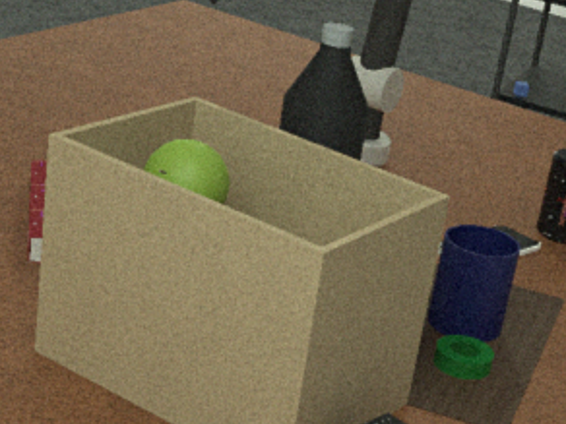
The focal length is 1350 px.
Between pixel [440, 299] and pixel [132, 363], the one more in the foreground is pixel [132, 363].
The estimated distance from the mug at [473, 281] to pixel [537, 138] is 2.5 feet.
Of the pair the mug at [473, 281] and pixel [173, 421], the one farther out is the mug at [473, 281].
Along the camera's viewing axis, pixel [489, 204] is 6.0 feet out.
